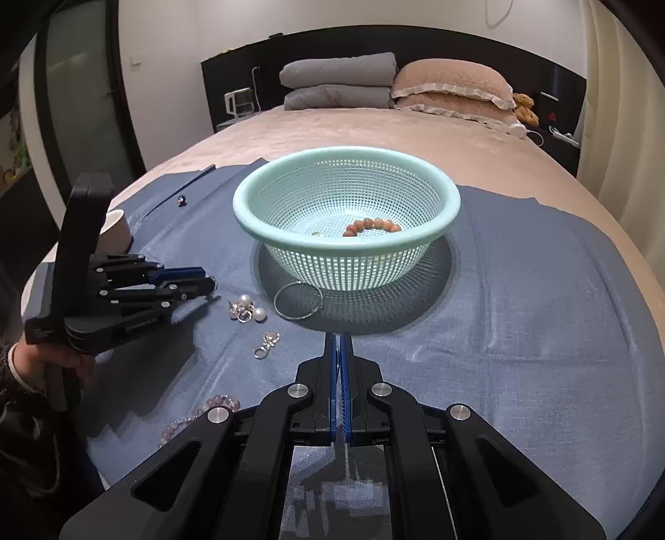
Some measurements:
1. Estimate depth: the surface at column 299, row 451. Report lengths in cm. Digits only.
13.3
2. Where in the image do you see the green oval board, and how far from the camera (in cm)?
Not in frame.
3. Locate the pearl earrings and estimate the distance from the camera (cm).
column 247, row 309, 22.2 cm
